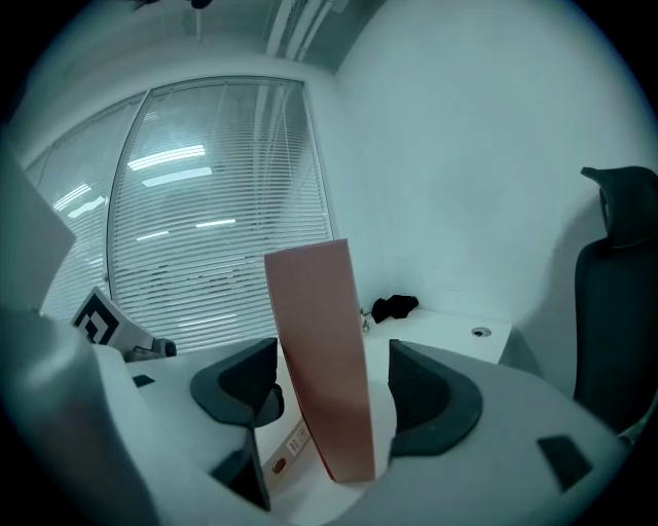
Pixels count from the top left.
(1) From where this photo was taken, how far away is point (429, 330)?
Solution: Roughly 48.6 cm.
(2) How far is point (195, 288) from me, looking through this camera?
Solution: Roughly 51.4 cm.
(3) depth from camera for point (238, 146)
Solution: Roughly 60.5 cm.
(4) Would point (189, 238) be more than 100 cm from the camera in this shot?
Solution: No.
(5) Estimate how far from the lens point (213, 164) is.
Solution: Roughly 55.4 cm.
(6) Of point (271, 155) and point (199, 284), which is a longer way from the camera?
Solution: Point (271, 155).
